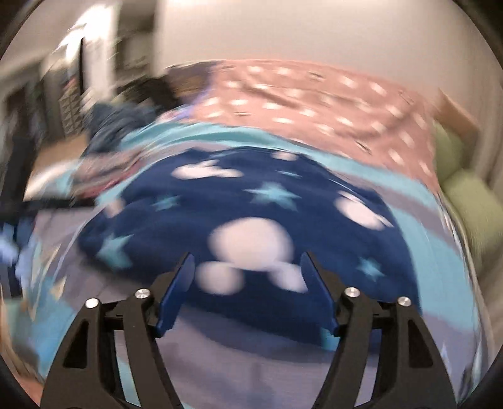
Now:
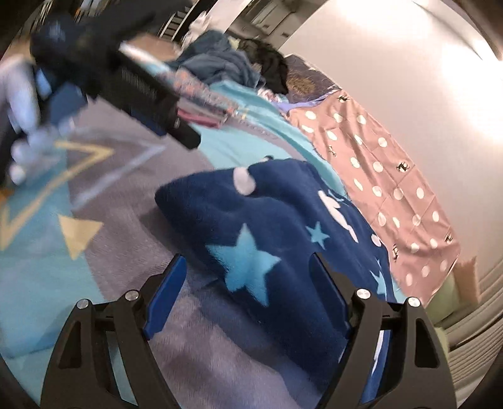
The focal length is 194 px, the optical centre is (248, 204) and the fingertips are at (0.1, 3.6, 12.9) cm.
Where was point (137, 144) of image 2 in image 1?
[70, 231]
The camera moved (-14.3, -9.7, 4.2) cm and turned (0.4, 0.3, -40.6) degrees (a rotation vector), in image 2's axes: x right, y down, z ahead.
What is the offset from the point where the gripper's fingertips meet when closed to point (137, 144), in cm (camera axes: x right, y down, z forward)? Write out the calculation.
Same point in image 1: (70, 231)
Lens distortion: too large to triangulate
Depth by eye ≈ 18.0 cm
Right of the camera ≈ -12.2 cm
Down from the camera ≈ -6.6 cm
Offset = (right, down, depth) − fingertips = (-12.2, -6.6, 18.0) − (0.1, 3.6, 12.9) = (-12.3, -10.2, 5.1) cm
Between the fingers? no
